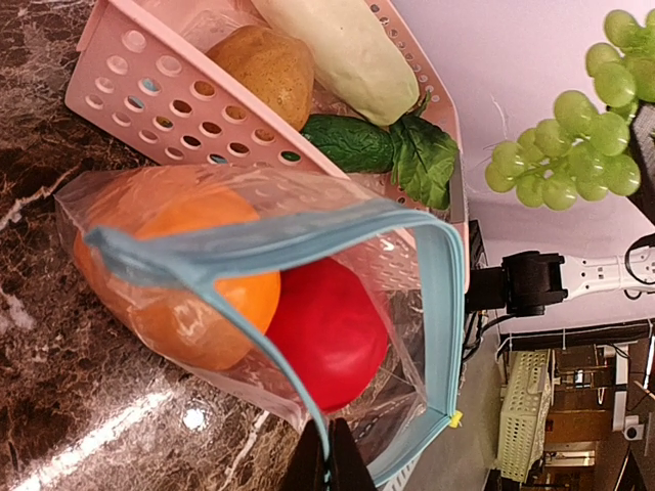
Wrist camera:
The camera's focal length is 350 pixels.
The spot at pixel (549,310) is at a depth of 62 cm.
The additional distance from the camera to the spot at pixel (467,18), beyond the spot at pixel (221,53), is 35 cm.
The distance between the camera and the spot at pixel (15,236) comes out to 10 cm.
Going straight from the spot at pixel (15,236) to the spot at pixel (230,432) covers 15 cm.
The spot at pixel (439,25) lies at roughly 52 cm from the camera.
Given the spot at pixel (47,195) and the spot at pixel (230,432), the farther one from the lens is the spot at pixel (230,432).
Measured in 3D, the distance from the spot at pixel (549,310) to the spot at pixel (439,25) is 61 cm.
